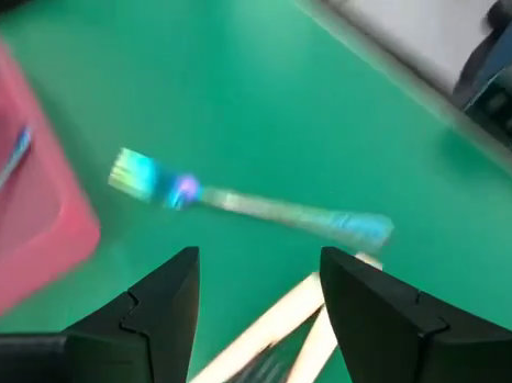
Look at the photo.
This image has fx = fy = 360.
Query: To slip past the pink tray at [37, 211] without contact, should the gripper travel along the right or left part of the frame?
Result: right
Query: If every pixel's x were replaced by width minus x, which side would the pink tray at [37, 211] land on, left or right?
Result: right
